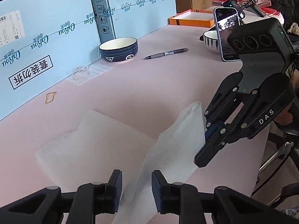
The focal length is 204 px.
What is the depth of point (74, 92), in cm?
47.7
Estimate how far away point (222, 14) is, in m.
0.44
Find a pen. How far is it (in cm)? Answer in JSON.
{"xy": [166, 54], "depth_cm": 55.7}
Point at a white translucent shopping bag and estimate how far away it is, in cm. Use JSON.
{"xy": [91, 145], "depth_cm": 32.3}
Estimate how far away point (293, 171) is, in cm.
89.1
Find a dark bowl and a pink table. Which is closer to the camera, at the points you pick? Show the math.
Dark bowl: at (119, 49), depth ≈ 51.9 cm
Pink table: at (134, 91), depth ≈ 43.3 cm
Compare the depths: 43.3 < 51.9
Closer: pink table
